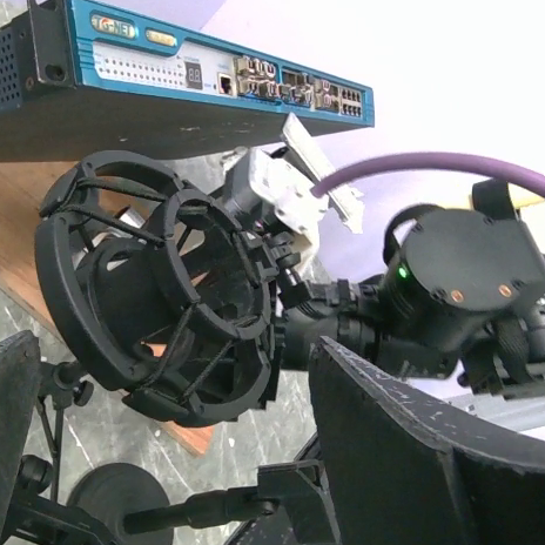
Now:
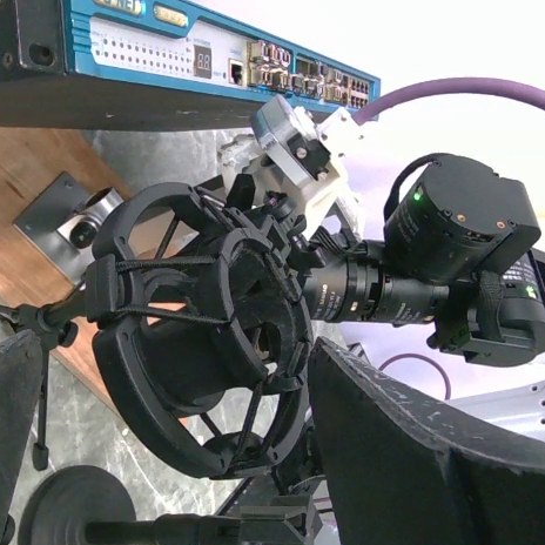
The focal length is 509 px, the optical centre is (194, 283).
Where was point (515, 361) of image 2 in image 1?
moved
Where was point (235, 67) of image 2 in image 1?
[224, 79]
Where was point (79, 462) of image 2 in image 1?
[115, 460]
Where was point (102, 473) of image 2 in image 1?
[137, 470]
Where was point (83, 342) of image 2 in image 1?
hidden
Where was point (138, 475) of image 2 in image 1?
[172, 474]
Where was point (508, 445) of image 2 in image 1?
on the gripper
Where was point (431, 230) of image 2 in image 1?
moved
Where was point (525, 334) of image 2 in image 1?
moved
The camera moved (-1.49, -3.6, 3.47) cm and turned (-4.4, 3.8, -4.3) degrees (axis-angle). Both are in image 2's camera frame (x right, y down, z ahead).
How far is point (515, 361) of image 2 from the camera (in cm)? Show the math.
Match in image 1: it moved, so can't triangulate
Depth ~ 32.8 cm
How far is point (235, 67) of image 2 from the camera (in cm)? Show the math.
Match in image 1: (224, 79)
Lens distortion: small
With the camera's turn undone = (224, 79) rotated by (4.4, -3.8, 4.3) degrees = (208, 34)
Disparity in y = 34 - 67 = -33 px
Pixels from centre = 34 - 283 = -249 px
Depth = (focal length * move down - pixels from centre * move ahead) / disparity = (509 * (-3.6) - (-249) * 3.47) / (-33) = (-1832.4 - (-864.03)) / (-33) = -968.37 / (-33) = 29.3 cm
